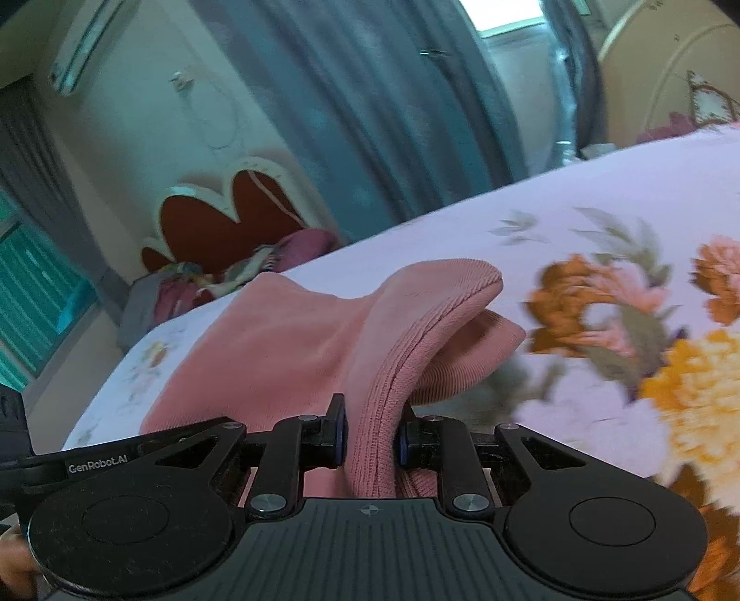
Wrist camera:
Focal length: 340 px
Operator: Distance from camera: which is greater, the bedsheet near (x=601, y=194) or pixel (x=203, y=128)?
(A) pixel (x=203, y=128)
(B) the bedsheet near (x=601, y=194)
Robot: A
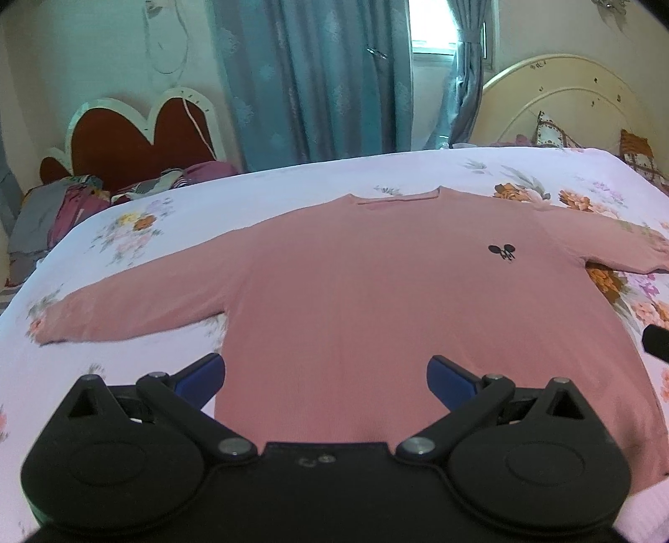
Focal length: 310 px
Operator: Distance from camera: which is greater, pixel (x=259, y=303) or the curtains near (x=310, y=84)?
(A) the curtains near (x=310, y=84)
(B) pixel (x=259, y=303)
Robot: A
